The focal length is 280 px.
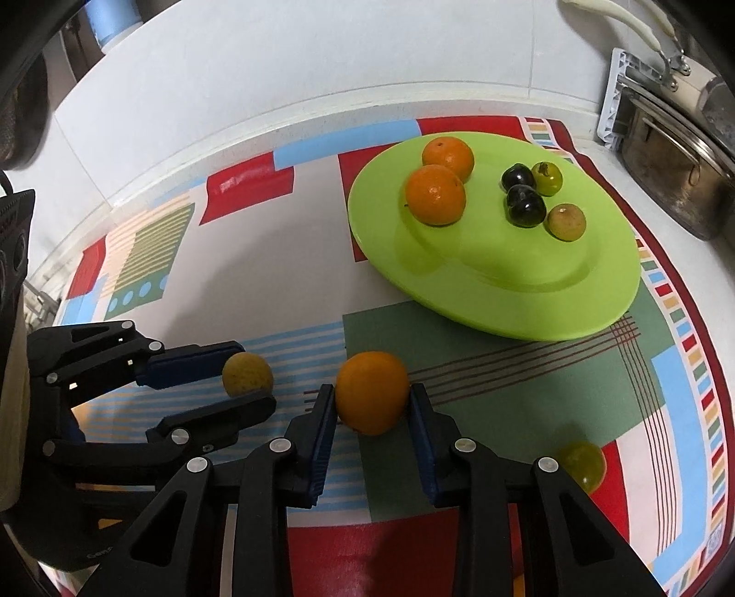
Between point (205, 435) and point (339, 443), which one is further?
point (339, 443)

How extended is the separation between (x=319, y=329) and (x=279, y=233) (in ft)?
0.32

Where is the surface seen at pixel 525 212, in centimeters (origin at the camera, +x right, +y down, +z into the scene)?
(10.0, -6.7, 15.7)

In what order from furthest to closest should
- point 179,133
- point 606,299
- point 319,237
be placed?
point 179,133 > point 319,237 > point 606,299

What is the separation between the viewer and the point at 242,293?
0.18 metres

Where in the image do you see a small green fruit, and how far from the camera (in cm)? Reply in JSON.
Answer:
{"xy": [581, 464], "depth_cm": 8.1}

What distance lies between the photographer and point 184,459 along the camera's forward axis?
0.245ft

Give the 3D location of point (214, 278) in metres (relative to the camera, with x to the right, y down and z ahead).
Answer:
(-0.121, -0.029, 0.194)

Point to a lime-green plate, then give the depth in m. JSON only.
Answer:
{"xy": [528, 294], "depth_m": 0.138}

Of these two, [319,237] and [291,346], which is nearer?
[291,346]

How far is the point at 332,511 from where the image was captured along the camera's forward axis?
107mm

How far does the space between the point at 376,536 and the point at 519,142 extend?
32.2 cm

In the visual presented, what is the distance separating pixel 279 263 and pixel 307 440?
0.454ft

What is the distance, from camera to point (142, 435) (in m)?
0.13

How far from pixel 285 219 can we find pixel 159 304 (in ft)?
0.43

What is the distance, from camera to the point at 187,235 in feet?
0.77

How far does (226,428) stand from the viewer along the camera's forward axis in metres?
0.10

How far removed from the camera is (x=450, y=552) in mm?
90

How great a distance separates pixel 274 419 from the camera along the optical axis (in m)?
0.13
